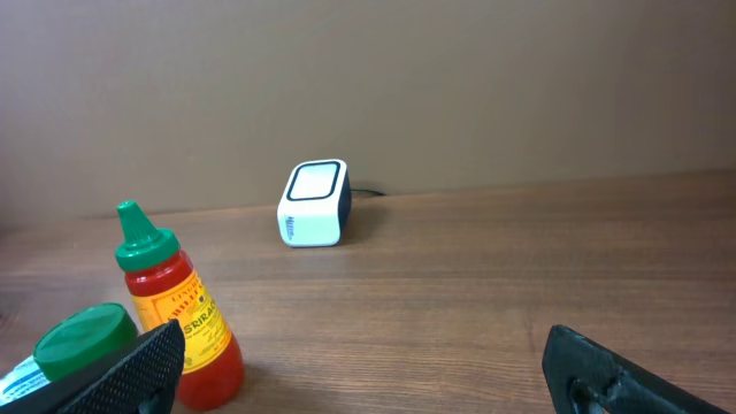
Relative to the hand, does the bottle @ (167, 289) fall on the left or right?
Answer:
Relative to my fingers, the bottle @ (167, 289) is on my left.
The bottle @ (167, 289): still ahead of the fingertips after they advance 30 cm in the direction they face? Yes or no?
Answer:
No
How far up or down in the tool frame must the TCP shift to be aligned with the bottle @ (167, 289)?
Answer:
For the arm to point straight at the bottle @ (167, 289), its up/down shift in the end effector's frame is 9.1 cm down.
